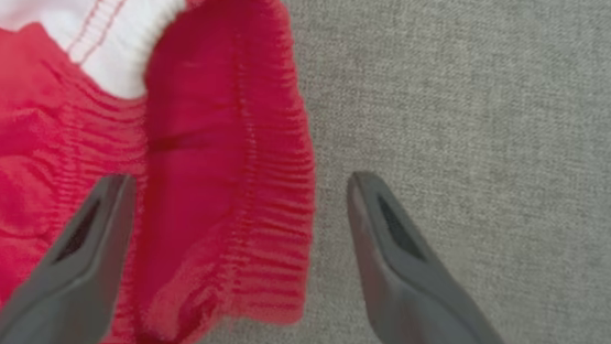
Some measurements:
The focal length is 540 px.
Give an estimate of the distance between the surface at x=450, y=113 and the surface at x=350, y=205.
Roughly 0.054 m

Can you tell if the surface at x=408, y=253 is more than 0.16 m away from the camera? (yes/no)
No

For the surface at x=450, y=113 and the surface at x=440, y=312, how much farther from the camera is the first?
Roughly 0.064 m

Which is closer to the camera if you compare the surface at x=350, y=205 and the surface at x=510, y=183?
The surface at x=350, y=205

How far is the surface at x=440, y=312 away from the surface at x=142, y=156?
Roughly 0.065 m

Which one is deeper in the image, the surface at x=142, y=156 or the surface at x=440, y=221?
The surface at x=440, y=221

